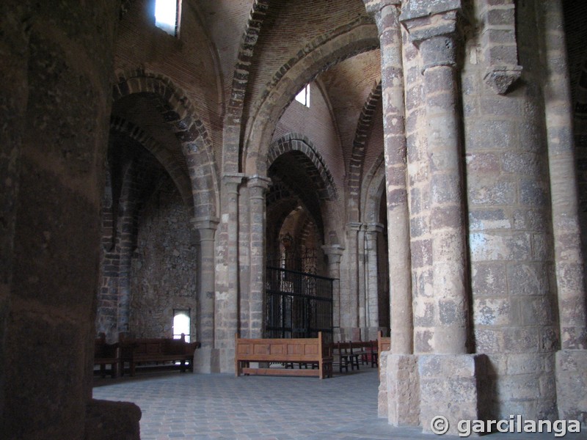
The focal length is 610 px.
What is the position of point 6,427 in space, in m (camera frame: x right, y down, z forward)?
(-0.68, 0.50, 1.45)

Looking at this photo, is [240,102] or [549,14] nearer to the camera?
[549,14]

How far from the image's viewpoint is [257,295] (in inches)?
578

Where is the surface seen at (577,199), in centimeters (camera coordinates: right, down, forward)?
(301, -22, 646)

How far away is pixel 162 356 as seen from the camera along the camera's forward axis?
1398 cm

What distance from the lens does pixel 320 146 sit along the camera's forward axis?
1939cm

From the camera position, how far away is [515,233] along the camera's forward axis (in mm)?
6164

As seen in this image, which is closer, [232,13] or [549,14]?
[549,14]

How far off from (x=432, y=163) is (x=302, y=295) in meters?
13.5

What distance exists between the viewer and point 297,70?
15211mm

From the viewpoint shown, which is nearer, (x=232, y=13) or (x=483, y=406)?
(x=483, y=406)

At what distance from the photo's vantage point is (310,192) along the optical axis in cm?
2186

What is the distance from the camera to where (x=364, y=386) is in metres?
10.7

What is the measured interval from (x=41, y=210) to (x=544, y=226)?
18.7 ft

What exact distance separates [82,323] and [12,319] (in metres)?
0.34

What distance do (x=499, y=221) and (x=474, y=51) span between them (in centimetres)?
186

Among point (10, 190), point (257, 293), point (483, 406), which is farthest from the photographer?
point (257, 293)

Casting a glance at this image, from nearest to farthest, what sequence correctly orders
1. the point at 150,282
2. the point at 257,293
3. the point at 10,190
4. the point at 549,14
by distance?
the point at 10,190 → the point at 549,14 → the point at 257,293 → the point at 150,282

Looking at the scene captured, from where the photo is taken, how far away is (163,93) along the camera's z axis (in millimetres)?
13906

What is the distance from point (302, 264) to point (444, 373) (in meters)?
22.3

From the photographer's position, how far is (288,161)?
20.8 metres

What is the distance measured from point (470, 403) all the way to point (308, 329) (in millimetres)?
13993

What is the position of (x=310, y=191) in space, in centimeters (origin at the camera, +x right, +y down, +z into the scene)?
(59, -104, 2180)
